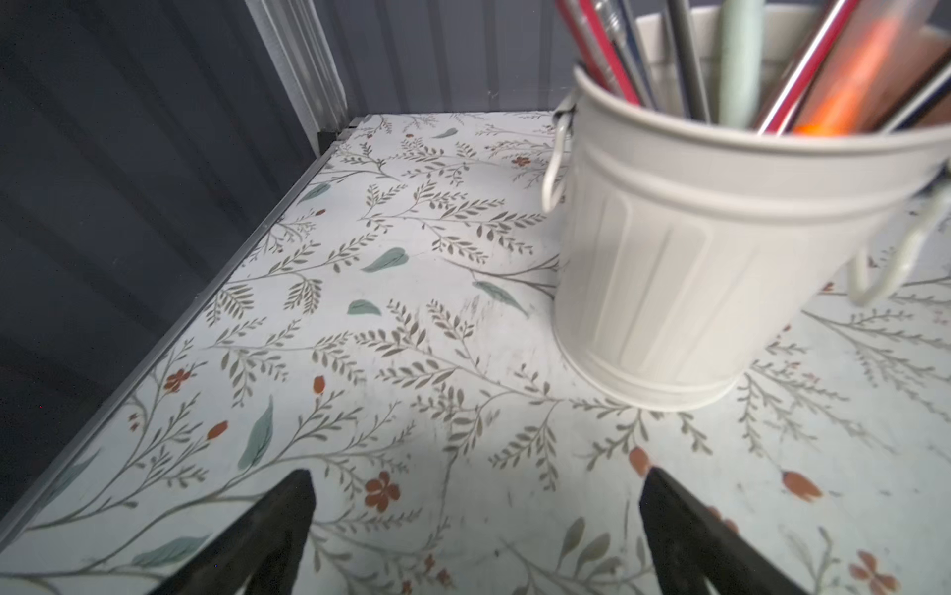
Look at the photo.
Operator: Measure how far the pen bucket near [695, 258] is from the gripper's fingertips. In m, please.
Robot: 0.084 metres
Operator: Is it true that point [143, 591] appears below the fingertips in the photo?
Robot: yes
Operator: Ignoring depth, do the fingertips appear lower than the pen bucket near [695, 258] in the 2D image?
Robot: yes
